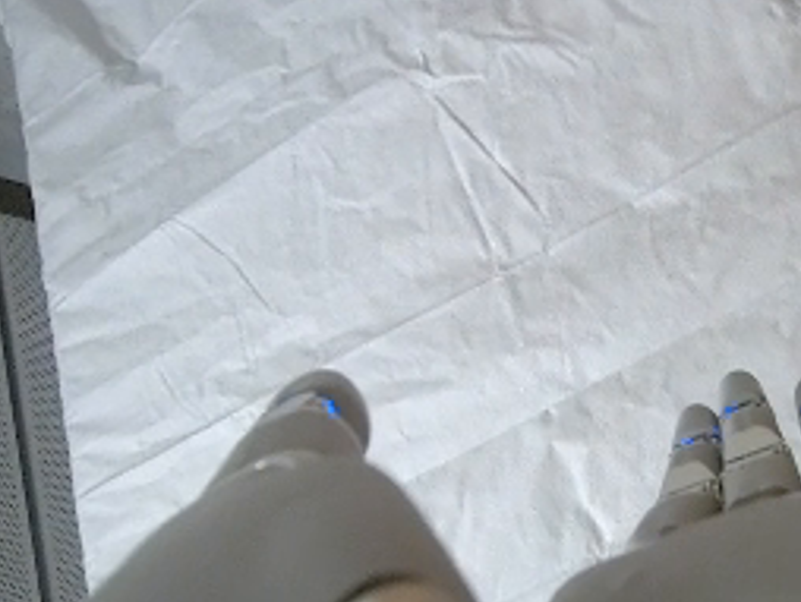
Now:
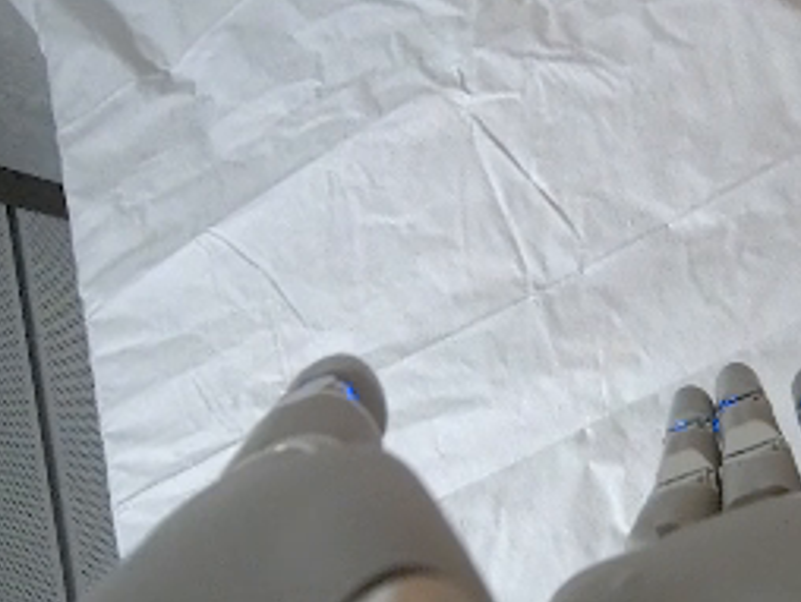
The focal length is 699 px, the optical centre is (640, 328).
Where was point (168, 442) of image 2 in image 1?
[132, 432]
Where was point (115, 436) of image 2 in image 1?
[78, 427]
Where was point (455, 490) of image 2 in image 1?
[419, 474]
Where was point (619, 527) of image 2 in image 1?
[587, 509]
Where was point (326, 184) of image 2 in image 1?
[291, 169]
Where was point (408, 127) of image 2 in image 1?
[372, 111]
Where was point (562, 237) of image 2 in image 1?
[526, 218]
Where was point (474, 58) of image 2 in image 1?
[438, 40]
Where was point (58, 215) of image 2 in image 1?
[28, 216]
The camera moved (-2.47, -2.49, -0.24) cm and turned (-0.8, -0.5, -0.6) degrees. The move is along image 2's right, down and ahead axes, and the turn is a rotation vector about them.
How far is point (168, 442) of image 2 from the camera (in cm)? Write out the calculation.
Same point in image 1: (132, 432)
Lens distortion: small, but non-square pixels can throw off triangulation
Depth ≈ 67.8 cm
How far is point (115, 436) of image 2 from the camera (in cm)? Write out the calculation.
Same point in image 1: (78, 427)
Lens distortion: small, but non-square pixels can throw off triangulation
Depth ≈ 69.7 cm
